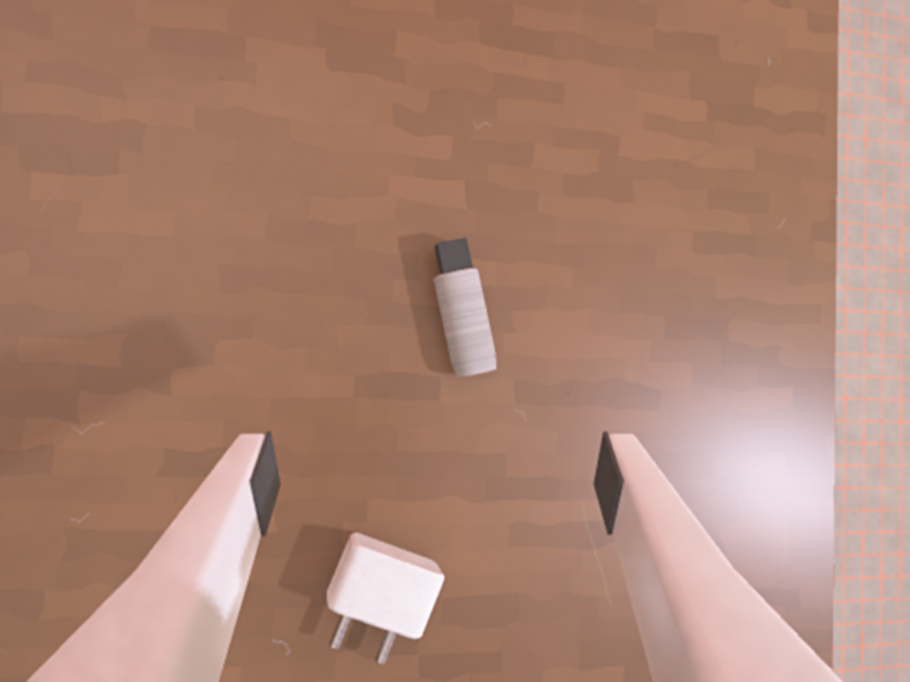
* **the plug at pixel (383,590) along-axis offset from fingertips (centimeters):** 4
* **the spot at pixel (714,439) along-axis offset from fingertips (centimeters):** 10
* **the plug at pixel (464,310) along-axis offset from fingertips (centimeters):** 10
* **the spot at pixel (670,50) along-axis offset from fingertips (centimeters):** 20
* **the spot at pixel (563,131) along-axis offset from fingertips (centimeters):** 17
